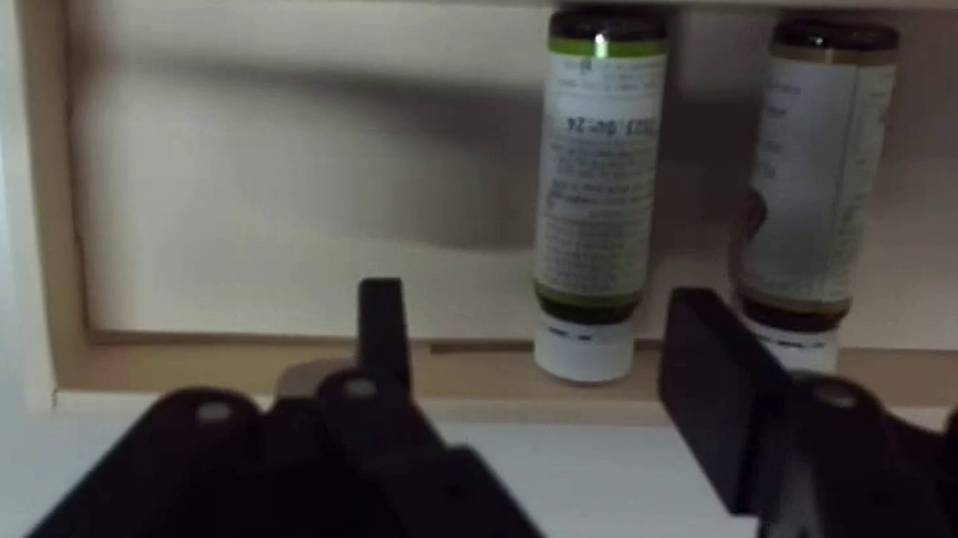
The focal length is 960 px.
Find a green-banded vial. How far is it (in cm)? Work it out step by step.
Location: (601, 165)
Opposite edges: (585, 383), (610, 7)
Size in the image = sqrt((610 - 585)**2 + (383 - 7)**2) = 377 px
Real size ~ 8.2 cm
Depth = focal length * real size / size in the image = 960 * 8.2 / 377 = 20.9 cm
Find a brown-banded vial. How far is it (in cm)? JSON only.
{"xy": [813, 178], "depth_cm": 19.8}
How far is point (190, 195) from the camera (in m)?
0.214
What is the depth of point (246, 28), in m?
0.202
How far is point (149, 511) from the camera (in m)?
0.099
